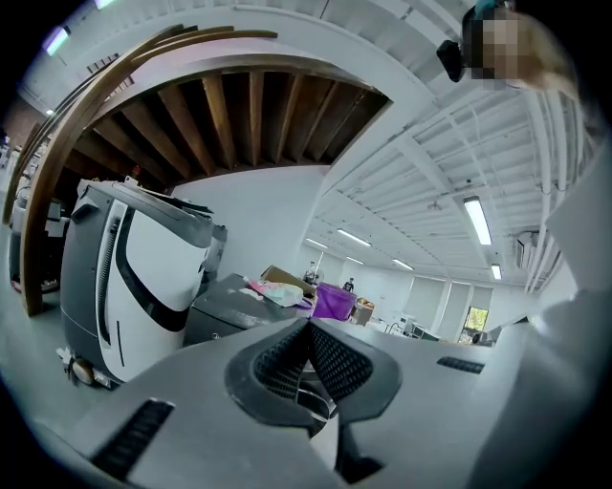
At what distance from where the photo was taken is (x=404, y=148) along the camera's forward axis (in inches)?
42.35

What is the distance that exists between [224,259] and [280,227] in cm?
74.7

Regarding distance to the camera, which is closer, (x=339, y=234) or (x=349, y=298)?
(x=349, y=298)

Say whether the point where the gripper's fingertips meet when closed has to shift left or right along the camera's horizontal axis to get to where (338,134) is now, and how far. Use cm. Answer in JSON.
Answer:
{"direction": "right", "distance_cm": 38.1}

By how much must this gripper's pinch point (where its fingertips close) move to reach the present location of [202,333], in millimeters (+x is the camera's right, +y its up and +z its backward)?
(-271, -172, -182)

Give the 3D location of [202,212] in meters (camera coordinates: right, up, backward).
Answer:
(-0.509, 0.170, -0.623)

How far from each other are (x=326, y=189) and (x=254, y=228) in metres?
1.407

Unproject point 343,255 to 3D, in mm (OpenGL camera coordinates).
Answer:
(1579, -363, -5672)

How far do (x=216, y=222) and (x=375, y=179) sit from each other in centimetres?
220.6

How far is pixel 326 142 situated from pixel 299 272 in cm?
478.7

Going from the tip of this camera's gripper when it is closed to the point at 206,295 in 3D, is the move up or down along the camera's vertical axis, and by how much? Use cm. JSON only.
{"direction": "down", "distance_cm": 10.2}

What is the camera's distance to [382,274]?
19.892 feet

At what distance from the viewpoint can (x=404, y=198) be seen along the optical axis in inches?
77.73

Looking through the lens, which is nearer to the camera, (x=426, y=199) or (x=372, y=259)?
(x=426, y=199)

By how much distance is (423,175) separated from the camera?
140.0cm

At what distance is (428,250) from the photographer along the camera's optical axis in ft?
10.860

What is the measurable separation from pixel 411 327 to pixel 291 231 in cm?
561.6

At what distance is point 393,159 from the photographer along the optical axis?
1.421 meters

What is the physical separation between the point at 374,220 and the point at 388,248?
6.338 feet

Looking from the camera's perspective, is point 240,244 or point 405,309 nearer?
point 240,244

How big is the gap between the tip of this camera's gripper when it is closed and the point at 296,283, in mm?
1191

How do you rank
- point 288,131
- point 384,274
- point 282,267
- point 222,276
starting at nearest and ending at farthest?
point 288,131 < point 222,276 < point 282,267 < point 384,274

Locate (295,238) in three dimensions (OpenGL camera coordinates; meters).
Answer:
(-0.106, 0.103, -1.796)

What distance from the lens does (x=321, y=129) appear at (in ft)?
4.078

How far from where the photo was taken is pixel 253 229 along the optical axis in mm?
1600

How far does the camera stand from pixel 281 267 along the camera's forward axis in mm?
1738

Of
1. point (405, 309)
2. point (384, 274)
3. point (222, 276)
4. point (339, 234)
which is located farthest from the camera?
point (384, 274)
